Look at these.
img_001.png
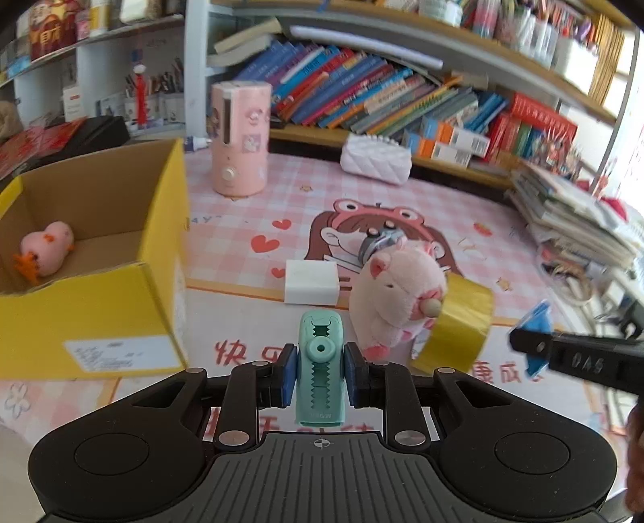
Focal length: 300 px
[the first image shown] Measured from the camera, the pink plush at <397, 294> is 19.4 centimeters away.
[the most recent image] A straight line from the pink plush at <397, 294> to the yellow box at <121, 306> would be 17.5 centimeters long.
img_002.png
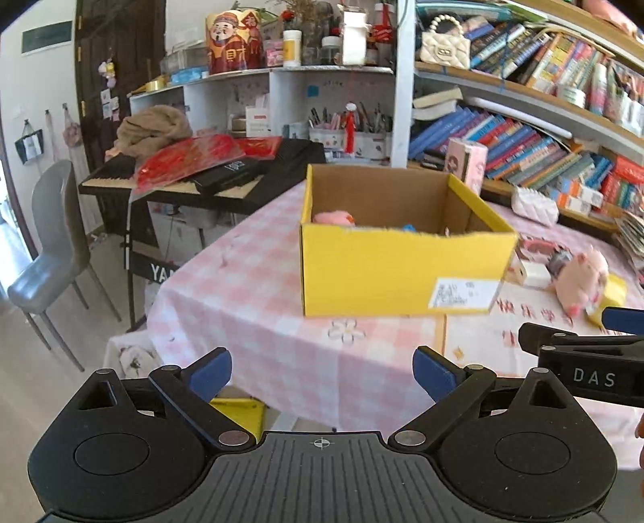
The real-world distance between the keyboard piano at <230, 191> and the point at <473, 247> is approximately 53.7 centimeters.
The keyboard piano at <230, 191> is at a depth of 63.9 centimeters.
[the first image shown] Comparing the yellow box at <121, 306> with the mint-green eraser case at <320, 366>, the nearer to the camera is the mint-green eraser case.
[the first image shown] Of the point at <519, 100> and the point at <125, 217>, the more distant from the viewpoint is the point at <519, 100>.
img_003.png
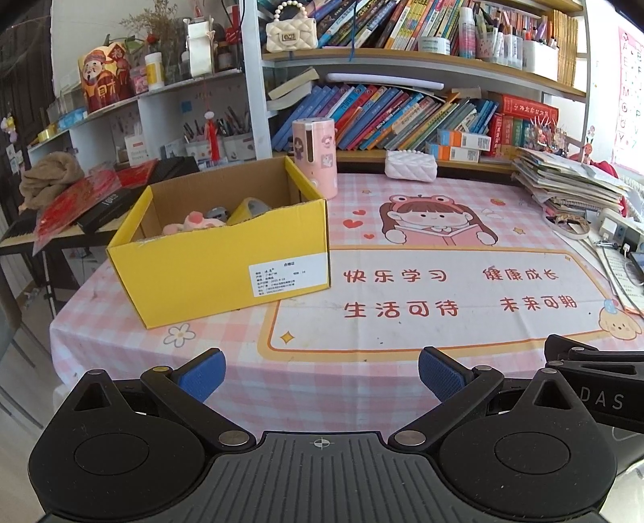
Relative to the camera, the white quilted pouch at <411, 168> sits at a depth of 63.8 centimeters.
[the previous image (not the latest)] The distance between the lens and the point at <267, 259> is 43.3 centimeters.
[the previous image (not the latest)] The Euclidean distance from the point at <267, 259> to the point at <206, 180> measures 32.9 centimeters.
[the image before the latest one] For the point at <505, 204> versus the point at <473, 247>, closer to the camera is the point at <473, 247>.
